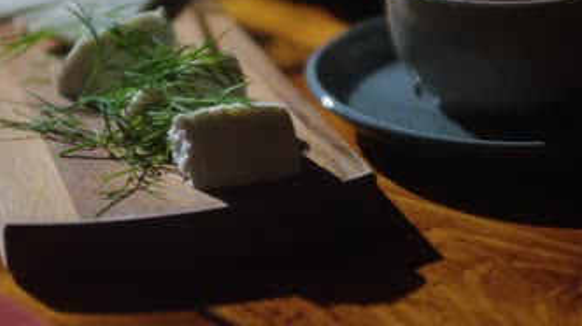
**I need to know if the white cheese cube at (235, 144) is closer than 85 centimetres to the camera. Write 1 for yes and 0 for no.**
1

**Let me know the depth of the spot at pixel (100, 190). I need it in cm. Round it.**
64 centimetres

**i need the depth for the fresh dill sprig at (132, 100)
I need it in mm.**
668 millimetres

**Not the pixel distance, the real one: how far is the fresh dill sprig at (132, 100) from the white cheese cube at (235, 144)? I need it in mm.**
58 millimetres

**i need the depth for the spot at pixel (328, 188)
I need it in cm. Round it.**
63 centimetres

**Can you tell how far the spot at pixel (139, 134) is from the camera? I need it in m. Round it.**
0.67 metres

